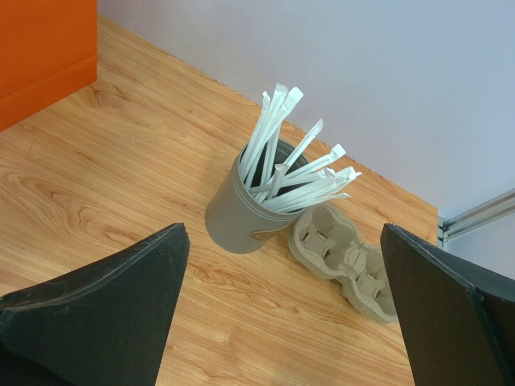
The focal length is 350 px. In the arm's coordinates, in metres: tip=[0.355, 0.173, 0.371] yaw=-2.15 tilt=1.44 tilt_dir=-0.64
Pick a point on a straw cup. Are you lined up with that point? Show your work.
Straw cup: pixel (242, 213)
Spot straight below the gripper: (167, 341)
Gap right in the image ~ 0.050 m
Gap up in the image ~ 0.132 m
Image right, in the arm's axes = (cos(yaw), sin(yaw)) = (cos(-2.15), sin(-2.15)) = (-0.547, -0.837)
Image up, in the arm's axes = (-sin(yaw), cos(yaw)) = (0.837, -0.547)
Move = gap right * image right + gap up * image up = 0.050 * (-0.547, -0.837) + 0.132 * (0.837, -0.547) = (0.083, -0.114) m
New position = tip + move = (0.355, 0.173) + (0.083, -0.114) = (0.438, 0.059) m
Length of the move = sqrt(0.083**2 + (-0.114)**2) = 0.141 m
Lined up (within 0.02 m)? 0.141 >= 0.02, so no
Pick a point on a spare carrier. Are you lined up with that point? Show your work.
Spare carrier: pixel (343, 257)
Spot straight below the gripper: (167, 341)
Gap right in the image ~ 0.227 m
Gap up in the image ~ 0.124 m
Image right, in the arm's axes = (cos(yaw), sin(yaw)) = (cos(-2.15), sin(-2.15)) = (-0.547, -0.837)
Image up, in the arm's axes = (-sin(yaw), cos(yaw)) = (0.837, -0.547)
Move = gap right * image right + gap up * image up = 0.227 * (-0.547, -0.837) + 0.124 * (0.837, -0.547) = (-0.020, -0.258) m
New position = tip + move = (0.355, 0.173) + (-0.020, -0.258) = (0.335, -0.085) m
Length of the move = sqrt((-0.020)**2 + (-0.258)**2) = 0.259 m
Lined up (within 0.02 m)? 0.259 >= 0.02, so no
